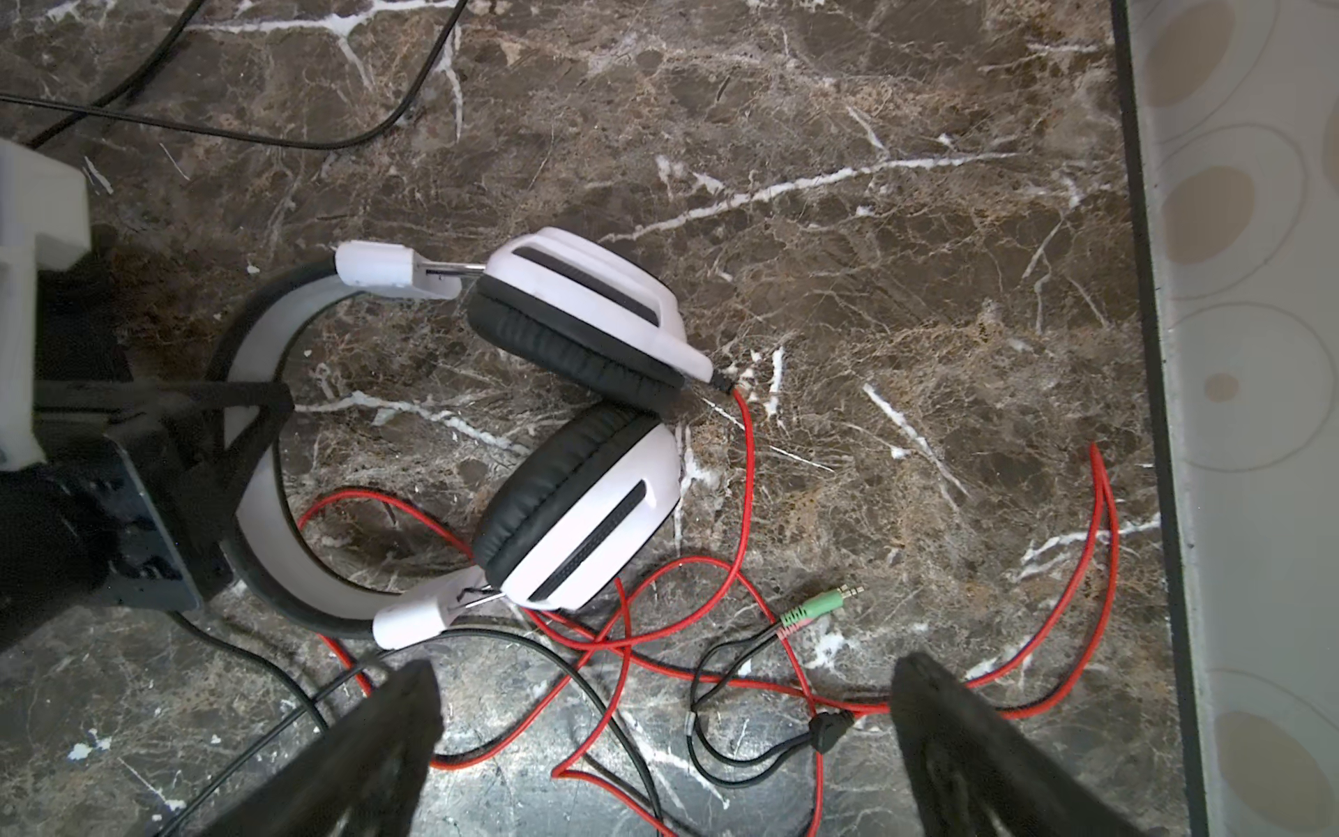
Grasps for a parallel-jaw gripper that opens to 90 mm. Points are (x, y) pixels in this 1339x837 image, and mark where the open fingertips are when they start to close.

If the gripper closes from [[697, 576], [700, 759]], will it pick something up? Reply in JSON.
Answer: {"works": false, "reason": "slips"}

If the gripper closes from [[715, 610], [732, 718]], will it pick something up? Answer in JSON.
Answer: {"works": true}

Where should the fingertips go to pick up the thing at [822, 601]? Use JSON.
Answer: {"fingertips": [[789, 571], [800, 753]]}

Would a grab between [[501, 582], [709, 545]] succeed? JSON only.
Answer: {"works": false, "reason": "slips"}

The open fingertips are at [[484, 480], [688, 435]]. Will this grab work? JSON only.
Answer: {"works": true}

